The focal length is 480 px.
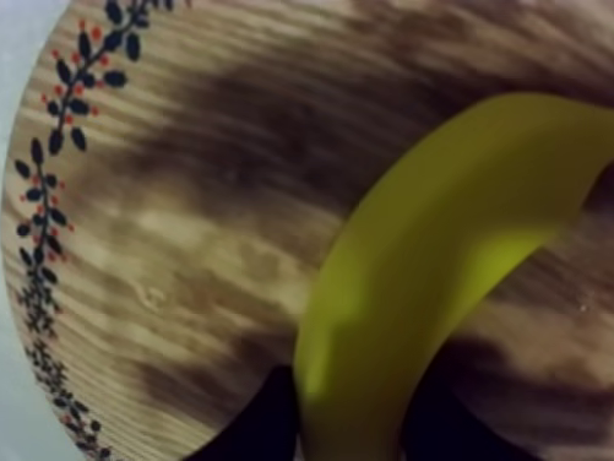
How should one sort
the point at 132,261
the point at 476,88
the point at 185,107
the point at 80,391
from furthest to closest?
the point at 80,391 → the point at 132,261 → the point at 185,107 → the point at 476,88

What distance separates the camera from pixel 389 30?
0.118m

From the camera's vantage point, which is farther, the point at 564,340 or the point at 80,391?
the point at 80,391

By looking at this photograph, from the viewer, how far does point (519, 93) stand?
0.112 metres

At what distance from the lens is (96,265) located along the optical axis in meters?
0.182

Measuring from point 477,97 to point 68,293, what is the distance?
184 millimetres

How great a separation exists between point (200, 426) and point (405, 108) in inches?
6.54

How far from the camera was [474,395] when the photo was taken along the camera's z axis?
0.156m

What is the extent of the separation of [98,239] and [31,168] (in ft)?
0.143

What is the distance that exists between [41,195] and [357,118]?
0.442ft

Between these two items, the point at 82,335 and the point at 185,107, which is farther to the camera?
the point at 82,335

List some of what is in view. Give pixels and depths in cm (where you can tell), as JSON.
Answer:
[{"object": "round brown wooden board", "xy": [173, 221], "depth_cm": 16.2}, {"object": "plain yellow toy banana", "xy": [418, 270]}]

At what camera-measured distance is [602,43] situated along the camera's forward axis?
0.101m

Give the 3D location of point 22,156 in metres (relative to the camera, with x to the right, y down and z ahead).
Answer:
(-0.120, -0.031, 0.171)

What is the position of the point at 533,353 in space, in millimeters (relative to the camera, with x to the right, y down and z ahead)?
(76, 42, 144)

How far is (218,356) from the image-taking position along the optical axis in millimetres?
181

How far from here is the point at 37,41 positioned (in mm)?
162

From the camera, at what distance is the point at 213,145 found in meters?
0.146
